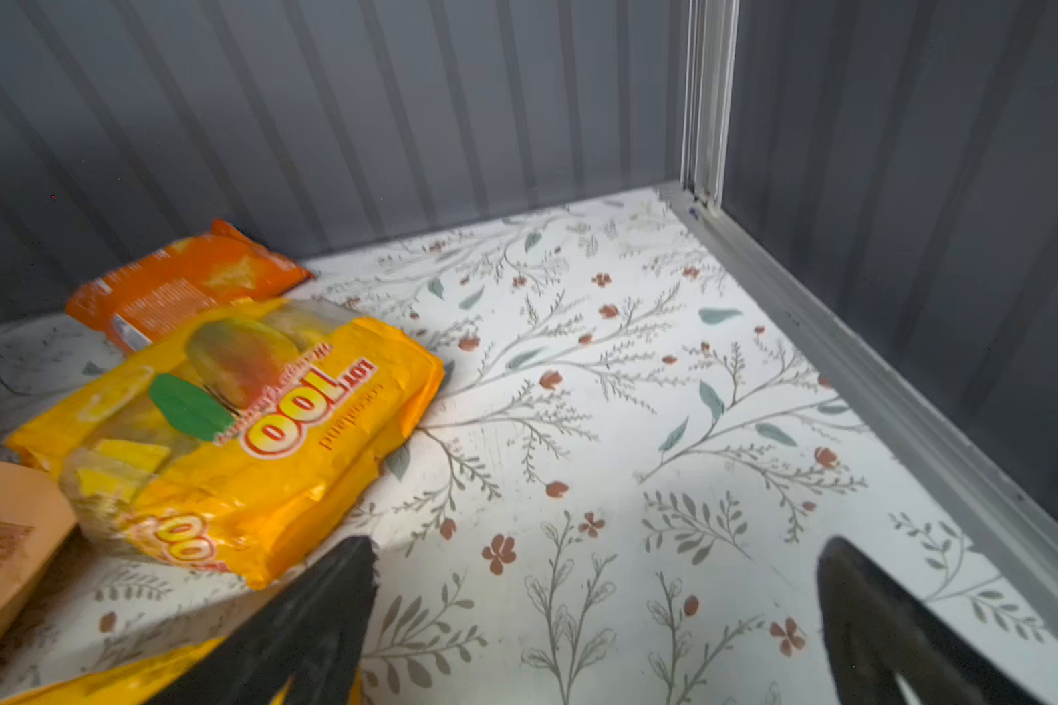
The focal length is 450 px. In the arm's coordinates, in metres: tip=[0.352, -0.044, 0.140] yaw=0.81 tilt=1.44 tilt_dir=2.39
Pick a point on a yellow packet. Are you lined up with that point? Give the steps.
Yellow packet: pixel (254, 426)
Where the gripper would land, going straight down: below the image
Gap right in the image ≈ -0.164 m
Gap up in the image ≈ 0.098 m
Image right, in the arm's axes = (cos(yaw), sin(yaw)) = (cos(0.81), sin(0.81)) = (0.689, 0.724)
Image up, in the arm's axes = (-sin(yaw), cos(yaw)) = (-0.724, 0.689)
Move = gap right · image right + gap up · image up = -0.164 · (0.689, 0.724) + 0.098 · (-0.724, 0.689) = (-0.184, -0.051) m
Goal = tip + move = (0.352, -0.044) + (-0.184, -0.051) = (0.168, -0.095) m
Distance to move = √((-0.184)² + (-0.051)²) = 0.191 m
Lined up (within 0.02 m)? 0.191 ≥ 0.02, so no
